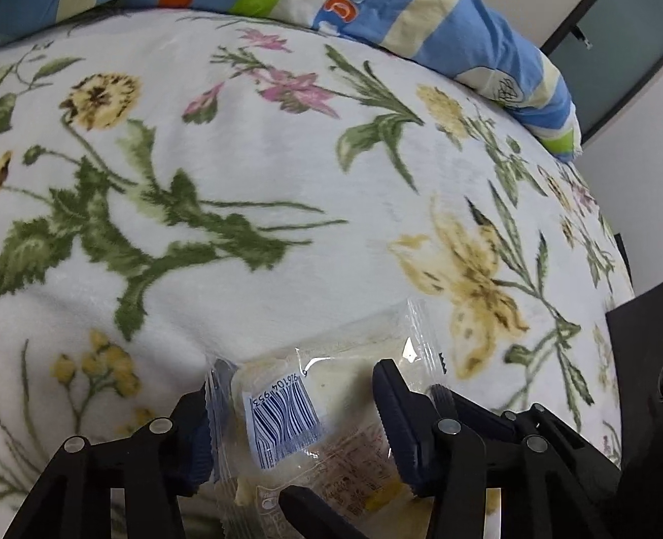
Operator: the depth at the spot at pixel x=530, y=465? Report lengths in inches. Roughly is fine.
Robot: 2 in
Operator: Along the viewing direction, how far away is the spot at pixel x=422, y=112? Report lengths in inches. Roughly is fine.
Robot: 12 in
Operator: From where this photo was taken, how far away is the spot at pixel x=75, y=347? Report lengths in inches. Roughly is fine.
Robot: 4 in
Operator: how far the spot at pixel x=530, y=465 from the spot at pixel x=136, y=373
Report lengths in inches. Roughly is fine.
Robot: 6 in
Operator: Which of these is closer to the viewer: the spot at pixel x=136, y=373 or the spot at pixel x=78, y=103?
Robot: The spot at pixel x=136, y=373
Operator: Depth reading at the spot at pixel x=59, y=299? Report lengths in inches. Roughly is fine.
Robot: 4 in
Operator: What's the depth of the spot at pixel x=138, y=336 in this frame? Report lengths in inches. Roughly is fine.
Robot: 4 in
